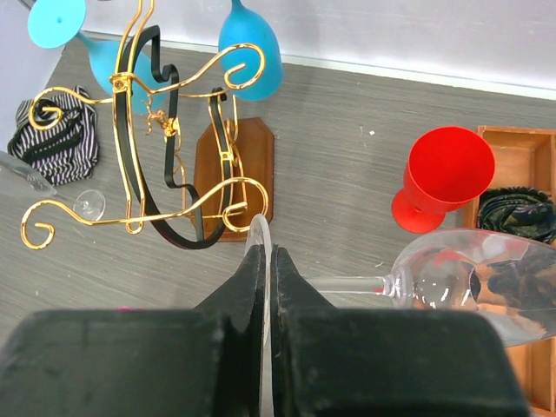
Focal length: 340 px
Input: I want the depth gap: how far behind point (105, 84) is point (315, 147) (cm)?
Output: Roughly 11.6 cm farther from the camera.
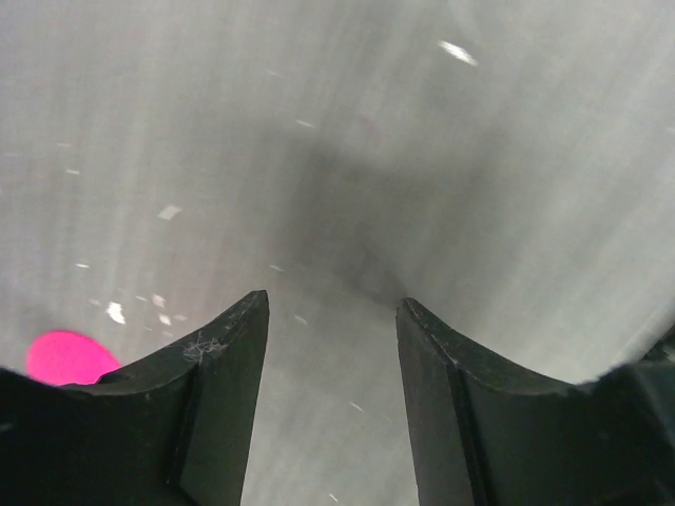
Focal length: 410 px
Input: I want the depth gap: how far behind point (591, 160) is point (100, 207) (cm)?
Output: Roughly 5.8 cm farther from the camera.
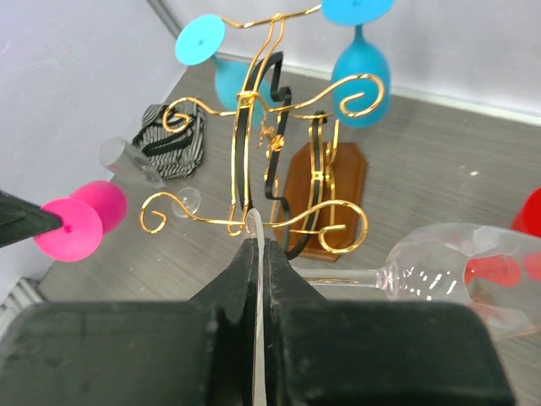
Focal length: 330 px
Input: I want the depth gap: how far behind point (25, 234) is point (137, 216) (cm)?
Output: Roughly 36.5 cm farther from the camera.
